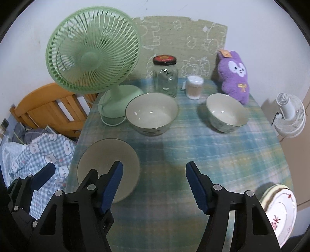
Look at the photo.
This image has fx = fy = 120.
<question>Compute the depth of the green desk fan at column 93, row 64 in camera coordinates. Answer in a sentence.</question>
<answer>The image puts the green desk fan at column 93, row 64 at a depth of 7.2 in.</answer>
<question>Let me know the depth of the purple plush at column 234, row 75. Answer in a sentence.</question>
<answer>The purple plush at column 234, row 75 has a depth from the camera of 12.8 in.</answer>
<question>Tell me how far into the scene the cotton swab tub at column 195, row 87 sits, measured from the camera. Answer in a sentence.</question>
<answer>The cotton swab tub at column 195, row 87 sits 14.1 in from the camera.</answer>
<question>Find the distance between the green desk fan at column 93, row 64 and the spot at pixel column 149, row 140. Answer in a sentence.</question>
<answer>In the real scene, the green desk fan at column 93, row 64 and the spot at pixel column 149, row 140 are separated by 8.9 in, point to point.</answer>
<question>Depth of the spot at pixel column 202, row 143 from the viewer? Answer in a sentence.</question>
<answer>From the look of it, the spot at pixel column 202, row 143 is 11.6 in from the camera.</answer>
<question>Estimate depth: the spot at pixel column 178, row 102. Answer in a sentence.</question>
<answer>The spot at pixel column 178, row 102 lies at roughly 15.6 in from the camera.</answer>
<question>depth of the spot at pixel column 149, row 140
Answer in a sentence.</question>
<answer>In camera coordinates, the spot at pixel column 149, row 140 has a depth of 12.2 in.</answer>
